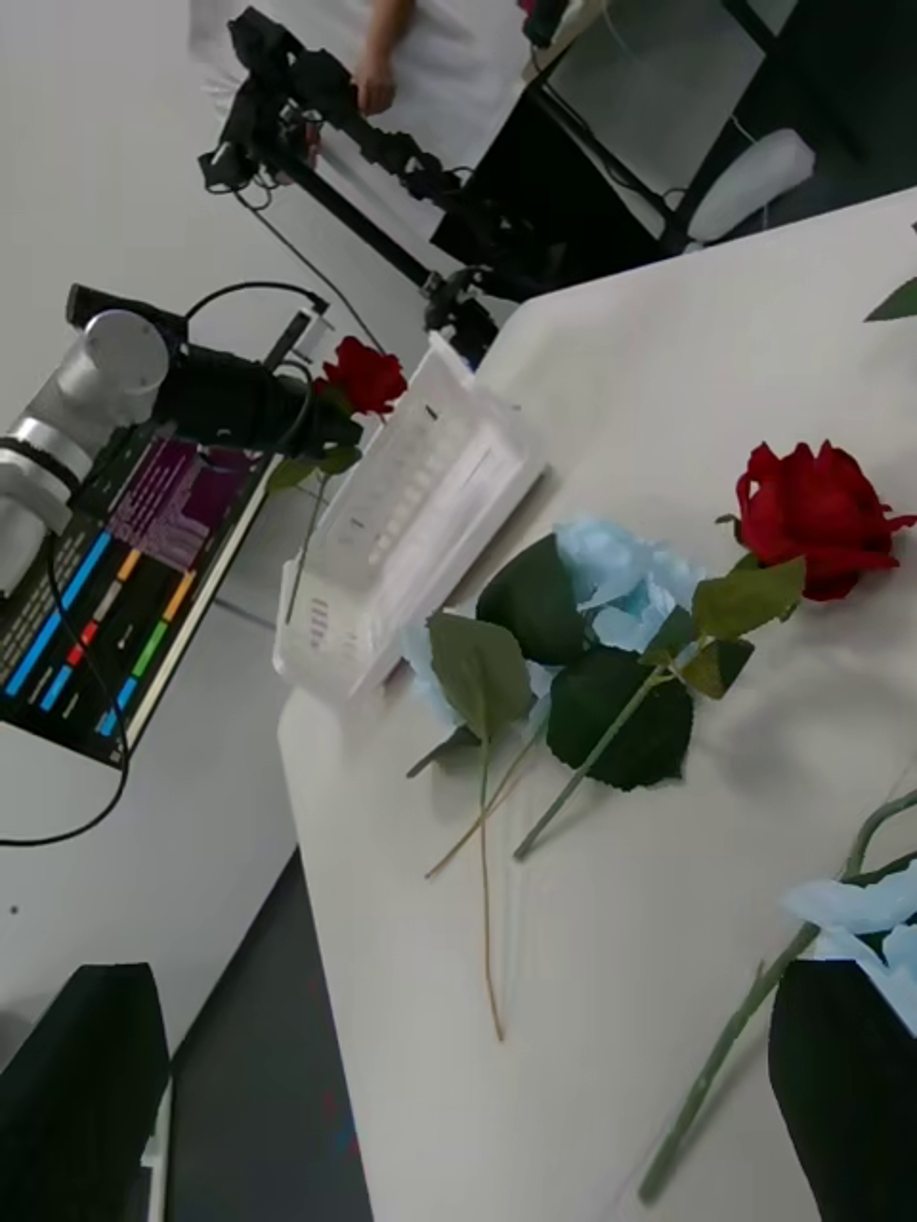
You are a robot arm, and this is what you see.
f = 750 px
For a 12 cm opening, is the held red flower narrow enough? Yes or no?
Yes.
